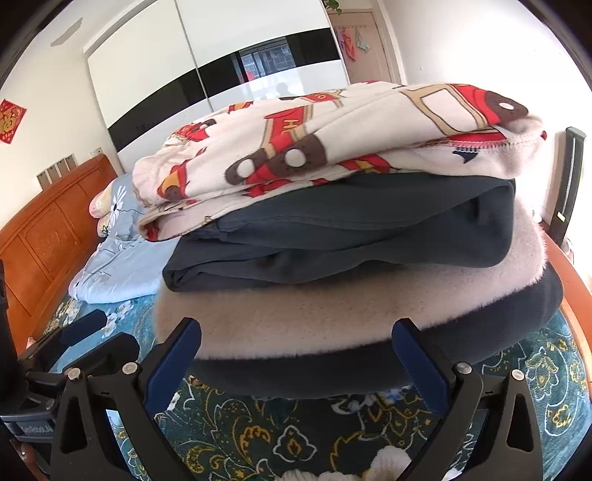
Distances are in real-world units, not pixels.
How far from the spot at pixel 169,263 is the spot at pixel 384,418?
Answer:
Roughly 271 mm
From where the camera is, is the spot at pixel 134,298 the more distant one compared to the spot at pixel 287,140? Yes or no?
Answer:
Yes
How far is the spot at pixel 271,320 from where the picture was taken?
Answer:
Roughly 131 mm
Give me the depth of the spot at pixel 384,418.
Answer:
Roughly 194 mm
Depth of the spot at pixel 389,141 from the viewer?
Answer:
Roughly 78 mm
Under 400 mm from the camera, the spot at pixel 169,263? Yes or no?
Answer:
Yes
